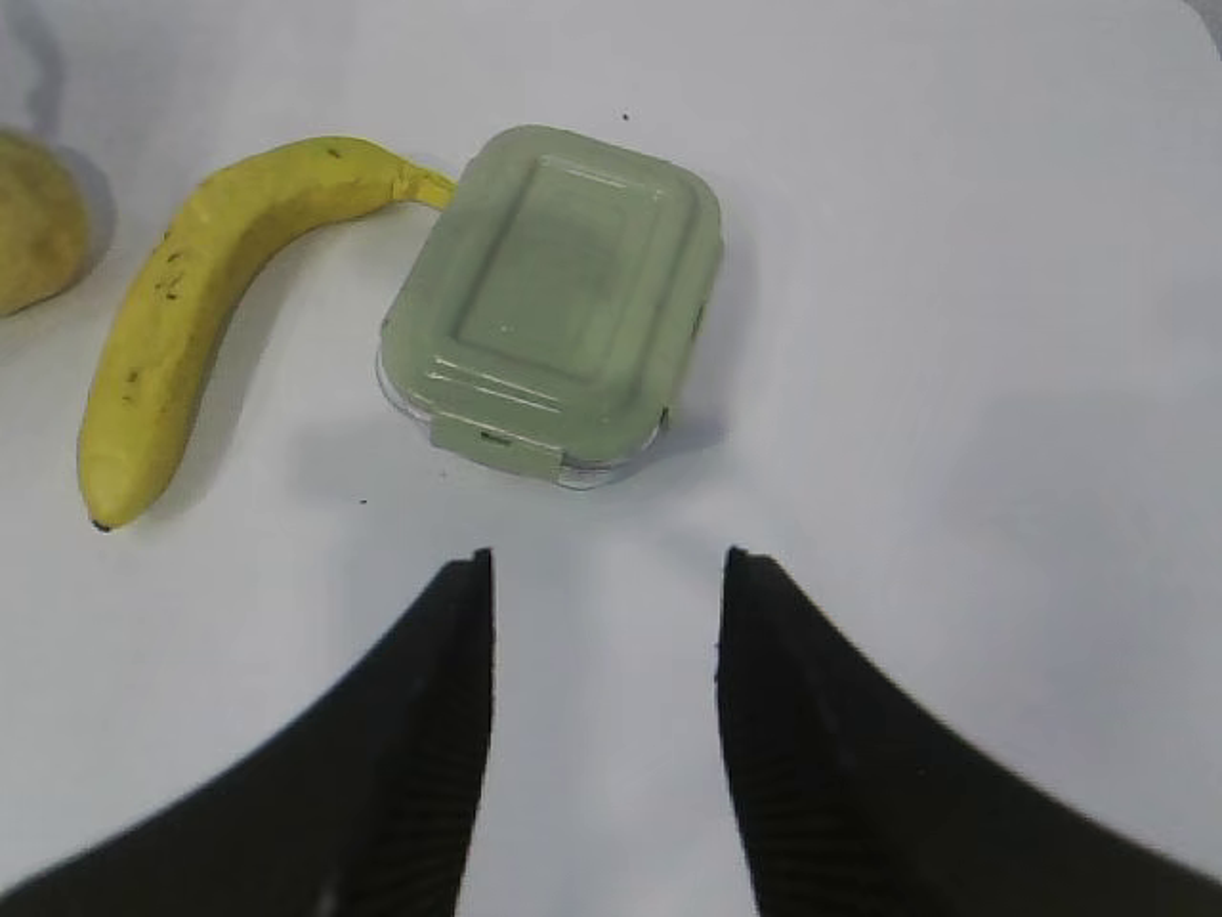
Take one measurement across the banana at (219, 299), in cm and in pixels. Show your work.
Real size ≈ 16.6 cm
Endpoints: (79, 442), (373, 144)
Size in the image = √((373 - 79)² + (442 - 144)²) = 419 px
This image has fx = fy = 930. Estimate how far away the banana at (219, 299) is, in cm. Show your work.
Depth = focal length × real size / size in the image = 930 × 16.6 / 419 = 36.8 cm
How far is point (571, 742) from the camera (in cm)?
31.3
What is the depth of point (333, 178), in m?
0.383
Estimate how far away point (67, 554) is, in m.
0.324
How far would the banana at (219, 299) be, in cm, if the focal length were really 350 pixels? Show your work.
Depth = focal length × real size / size in the image = 350 × 16.6 / 419 = 13.9 cm
